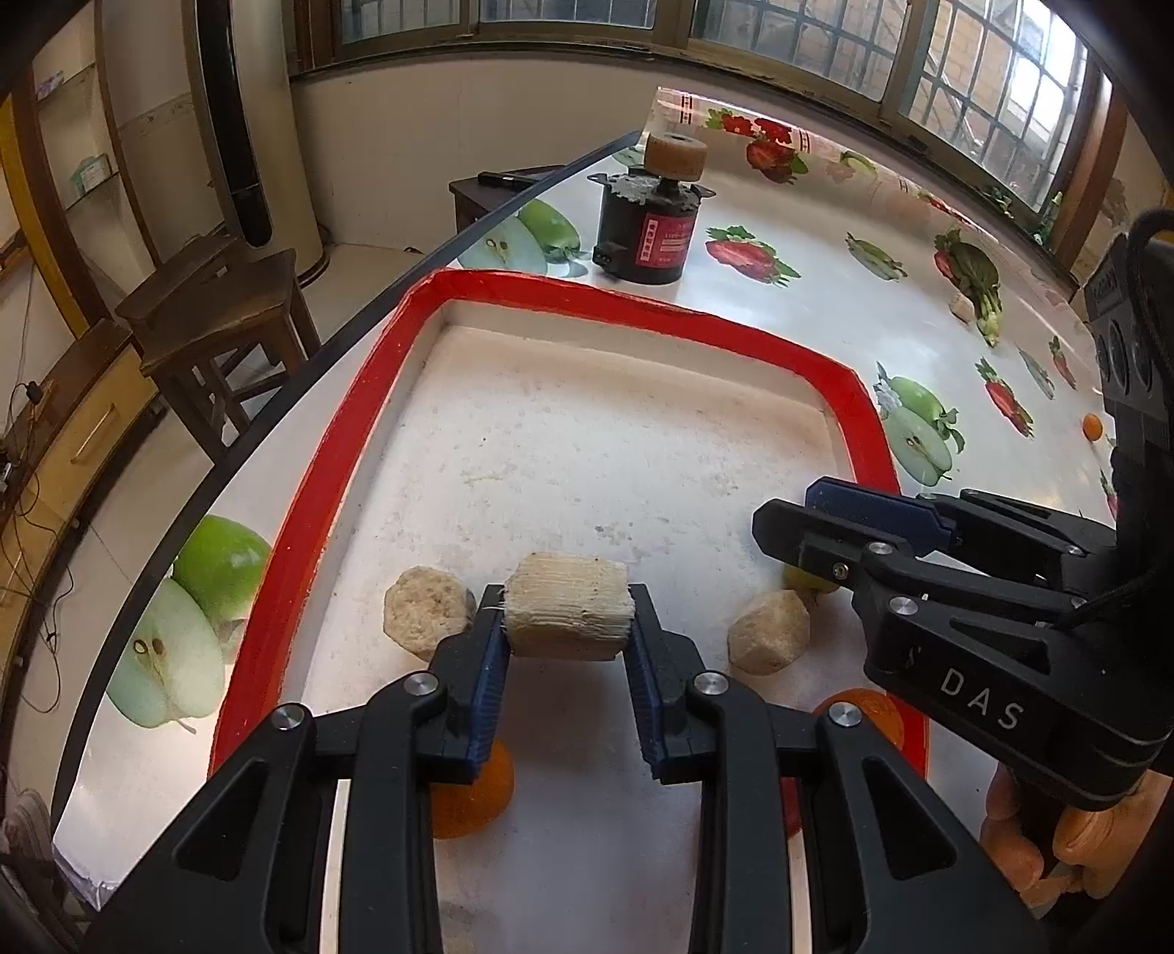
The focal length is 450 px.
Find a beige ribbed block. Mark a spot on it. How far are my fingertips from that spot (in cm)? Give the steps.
Where the fingertips would meet: pixel (563, 599), depth: about 13.1 cm
Beige ribbed block: pixel (569, 609), depth: about 10.4 cm
Ahead = object depth - fingertip depth = 10.4 - 13.1 = -2.7 cm
Right of the fingertips: about 0.1 cm
Down from the fingertips: about -0.5 cm
Total distance = sqrt(ahead^2 + right^2 + down^2) = sqrt((-2.7)^2 + 0.1^2 + (-0.5)^2) = 2.7 cm
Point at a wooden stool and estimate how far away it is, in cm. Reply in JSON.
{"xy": [219, 309], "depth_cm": 69.1}
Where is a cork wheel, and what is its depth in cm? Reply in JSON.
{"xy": [675, 158], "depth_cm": 19.1}
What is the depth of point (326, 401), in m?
0.162
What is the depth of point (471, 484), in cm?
15.9
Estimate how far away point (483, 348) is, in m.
0.194
